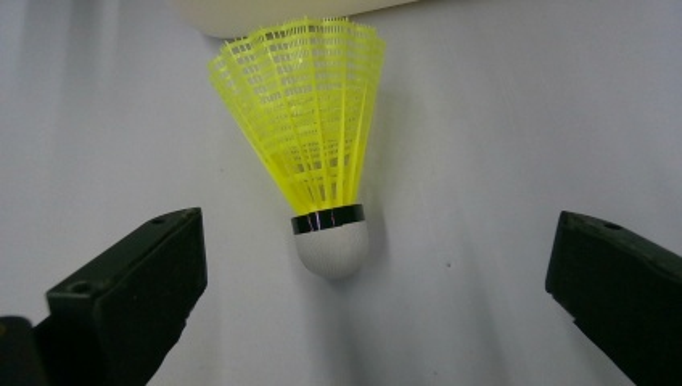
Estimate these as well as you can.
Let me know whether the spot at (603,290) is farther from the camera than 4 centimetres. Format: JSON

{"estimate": true}

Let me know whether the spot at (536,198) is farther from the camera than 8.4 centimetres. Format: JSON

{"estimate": true}

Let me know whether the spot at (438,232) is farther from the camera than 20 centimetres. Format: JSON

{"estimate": false}

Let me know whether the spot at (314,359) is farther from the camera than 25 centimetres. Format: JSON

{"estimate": false}

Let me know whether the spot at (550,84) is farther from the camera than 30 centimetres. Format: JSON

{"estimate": false}

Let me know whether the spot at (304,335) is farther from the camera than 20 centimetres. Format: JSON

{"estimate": false}

